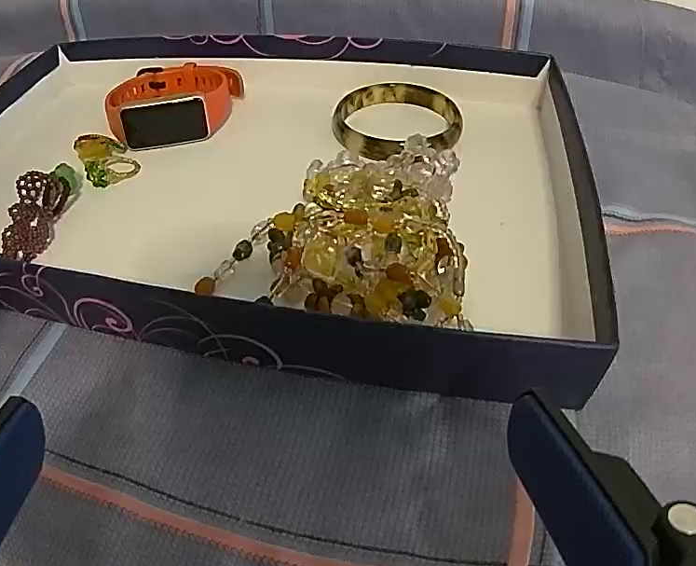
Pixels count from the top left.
Question: I'm trying to figure out if point (88, 560) or point (110, 465) is closer to the camera. Which?
Answer: point (88, 560)

Question: How much distance separates the camera from point (103, 12)? In inches, please.
Answer: ~15 inches

Question: How far from the camera would you say point (655, 525) is? In inches, please.
Answer: ~3 inches

Question: For my depth test, please say which of point (341, 229) and point (74, 157) is the farther object.
Answer: point (74, 157)

Question: If I'm looking through this camera, how far away is point (582, 304)? In inches, please.
Answer: ~7 inches

Question: Can you measure point (341, 229) to point (74, 157)? In inches, please.
Answer: ~6 inches

